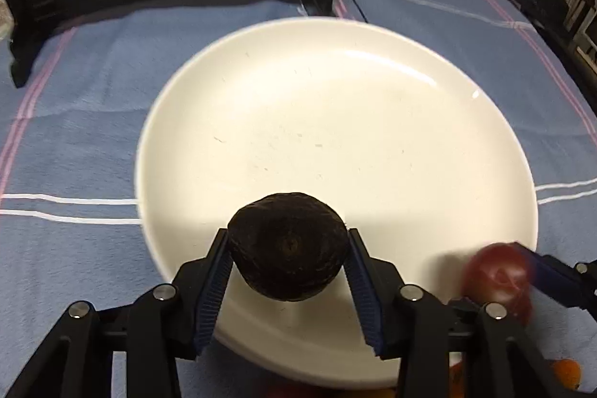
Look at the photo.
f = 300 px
depth reading for the white plate ... 21 centimetres
object width the dark wrinkled fruit seen at (289, 245) ... 4 centimetres
estimated 3D distance, the dark wrinkled fruit seen at (289, 245) to the white plate seen at (351, 115) ... 13 centimetres
